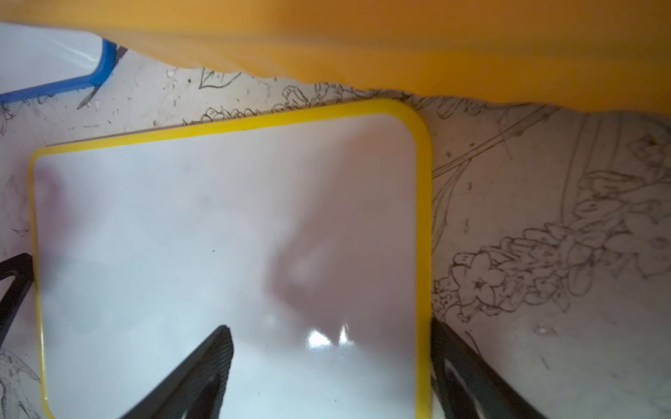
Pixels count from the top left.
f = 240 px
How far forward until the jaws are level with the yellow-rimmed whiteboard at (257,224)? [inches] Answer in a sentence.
Moving straight along its axis, the tool tip reaches the level of the yellow-rimmed whiteboard at (257,224) after 1.7 inches.
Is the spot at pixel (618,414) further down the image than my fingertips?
Yes.
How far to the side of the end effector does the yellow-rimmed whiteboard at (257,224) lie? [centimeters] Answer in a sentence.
For the fingers to line up with the yellow-rimmed whiteboard at (257,224), the hand should shift 3.9 centimeters left.
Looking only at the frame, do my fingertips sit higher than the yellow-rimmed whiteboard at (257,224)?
No.
